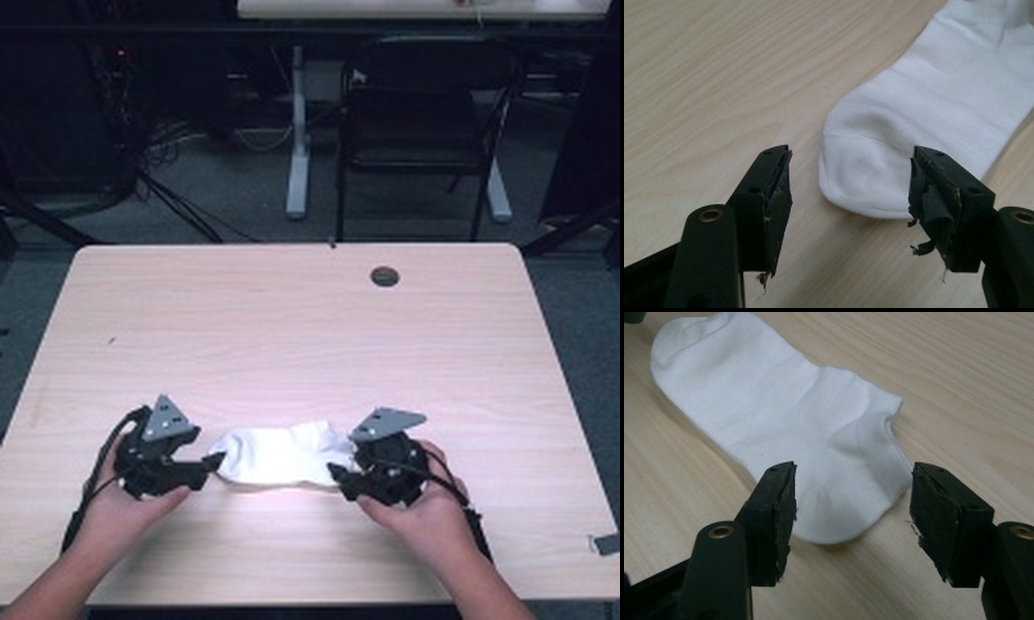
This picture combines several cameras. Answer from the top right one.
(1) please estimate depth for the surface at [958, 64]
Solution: 179 millimetres.
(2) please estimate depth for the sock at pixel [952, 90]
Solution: 171 millimetres.
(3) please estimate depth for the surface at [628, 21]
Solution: 217 millimetres.
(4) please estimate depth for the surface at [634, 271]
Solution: 62 millimetres.
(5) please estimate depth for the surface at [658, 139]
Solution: 166 millimetres.
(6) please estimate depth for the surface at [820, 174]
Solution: 143 millimetres.
